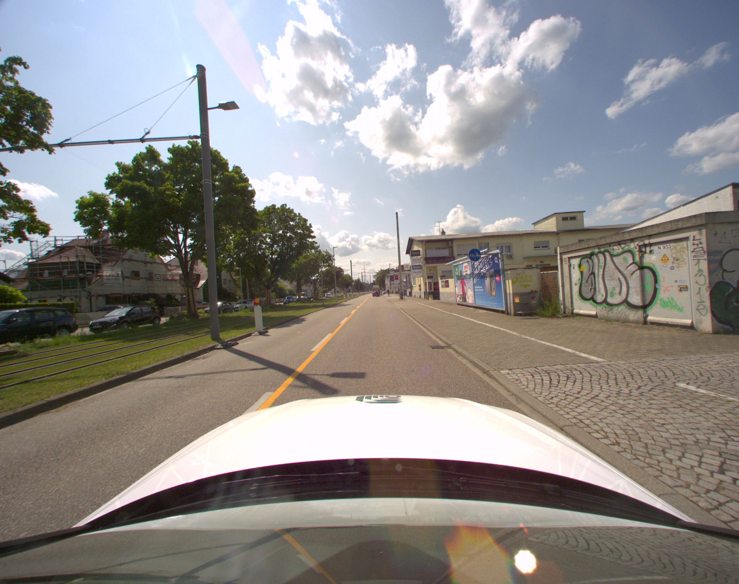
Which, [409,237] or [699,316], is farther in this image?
[409,237]

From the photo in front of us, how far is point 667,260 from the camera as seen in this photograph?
7030 mm

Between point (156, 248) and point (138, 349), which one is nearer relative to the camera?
point (138, 349)

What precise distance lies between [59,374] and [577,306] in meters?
15.2

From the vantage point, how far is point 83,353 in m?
9.22

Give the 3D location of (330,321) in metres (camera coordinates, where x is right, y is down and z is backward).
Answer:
(-2.37, 1.62, -14.69)

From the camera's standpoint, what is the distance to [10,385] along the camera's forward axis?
564 cm

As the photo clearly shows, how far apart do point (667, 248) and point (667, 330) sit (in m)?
2.05

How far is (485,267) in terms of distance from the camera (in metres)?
14.7

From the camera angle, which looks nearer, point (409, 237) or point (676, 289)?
point (676, 289)

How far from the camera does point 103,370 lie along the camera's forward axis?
640cm

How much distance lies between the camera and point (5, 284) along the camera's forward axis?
71.0 feet

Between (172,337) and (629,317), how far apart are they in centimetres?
1690

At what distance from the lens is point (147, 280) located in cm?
3481

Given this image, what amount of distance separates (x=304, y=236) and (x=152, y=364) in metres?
32.9

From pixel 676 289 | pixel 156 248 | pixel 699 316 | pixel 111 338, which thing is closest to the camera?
pixel 699 316

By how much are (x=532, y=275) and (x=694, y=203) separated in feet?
30.5

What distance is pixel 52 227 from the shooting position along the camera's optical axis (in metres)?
13.2

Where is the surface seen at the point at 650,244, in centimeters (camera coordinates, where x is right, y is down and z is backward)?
(740, -121, -742)

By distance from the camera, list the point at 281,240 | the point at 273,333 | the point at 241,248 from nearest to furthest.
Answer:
1. the point at 273,333
2. the point at 241,248
3. the point at 281,240

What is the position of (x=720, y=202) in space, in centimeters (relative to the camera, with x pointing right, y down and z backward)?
(1555, -389, -1243)

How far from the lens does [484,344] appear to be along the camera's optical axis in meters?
7.02

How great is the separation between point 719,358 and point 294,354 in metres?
8.01
